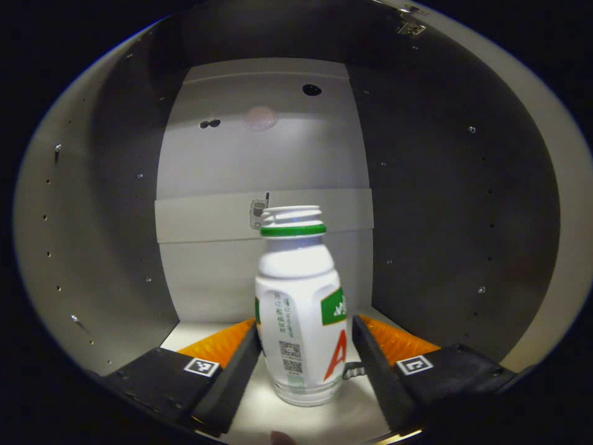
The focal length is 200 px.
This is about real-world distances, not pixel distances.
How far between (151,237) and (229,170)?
6.81 inches

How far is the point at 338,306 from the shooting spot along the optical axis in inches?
4.12

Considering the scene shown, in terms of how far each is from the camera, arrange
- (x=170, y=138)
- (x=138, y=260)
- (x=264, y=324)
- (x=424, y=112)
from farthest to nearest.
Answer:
(x=170, y=138)
(x=138, y=260)
(x=424, y=112)
(x=264, y=324)

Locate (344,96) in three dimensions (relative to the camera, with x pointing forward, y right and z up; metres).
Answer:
(0.312, 0.093, 0.290)

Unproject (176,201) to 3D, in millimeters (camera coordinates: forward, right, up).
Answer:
(270, -189, 37)

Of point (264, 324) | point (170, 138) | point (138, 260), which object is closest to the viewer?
point (264, 324)

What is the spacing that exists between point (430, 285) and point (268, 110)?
15.26 inches

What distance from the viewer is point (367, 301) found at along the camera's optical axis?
321 mm

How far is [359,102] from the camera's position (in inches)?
11.49

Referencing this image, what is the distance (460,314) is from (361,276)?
196 mm

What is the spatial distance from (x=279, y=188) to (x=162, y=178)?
7.96 inches

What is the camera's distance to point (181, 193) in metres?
0.27

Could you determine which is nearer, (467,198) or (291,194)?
(467,198)

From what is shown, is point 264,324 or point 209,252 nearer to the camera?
point 264,324

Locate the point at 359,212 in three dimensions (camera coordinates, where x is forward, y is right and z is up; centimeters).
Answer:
(30.8, 10.2, 1.9)

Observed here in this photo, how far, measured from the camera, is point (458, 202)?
141 mm

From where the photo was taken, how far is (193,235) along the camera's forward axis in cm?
27.6

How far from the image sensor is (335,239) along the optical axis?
30.6 centimetres

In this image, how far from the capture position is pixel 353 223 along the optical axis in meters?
0.31

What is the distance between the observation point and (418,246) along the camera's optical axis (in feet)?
0.67

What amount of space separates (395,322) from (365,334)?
0.651 feet

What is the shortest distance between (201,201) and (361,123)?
1.028ft
